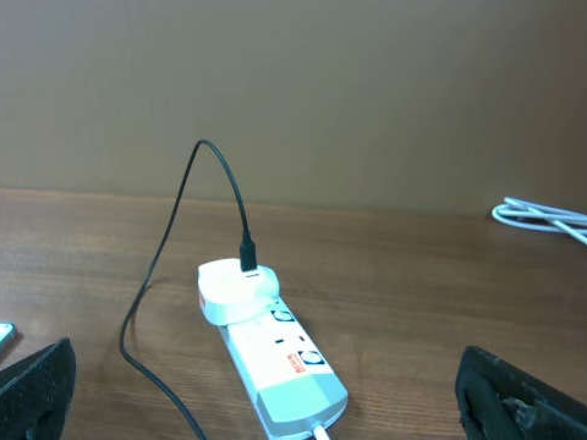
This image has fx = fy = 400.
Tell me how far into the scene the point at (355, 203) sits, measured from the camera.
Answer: ~65.3 centimeters
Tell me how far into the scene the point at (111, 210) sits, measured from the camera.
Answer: ~58.5 centimeters
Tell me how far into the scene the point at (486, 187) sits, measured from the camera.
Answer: ~63.7 centimeters
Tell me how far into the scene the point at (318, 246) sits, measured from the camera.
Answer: ~52.8 centimeters
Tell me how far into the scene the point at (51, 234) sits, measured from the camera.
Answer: ~51.1 centimeters
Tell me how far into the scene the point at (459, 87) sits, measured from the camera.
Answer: ~57.1 centimeters
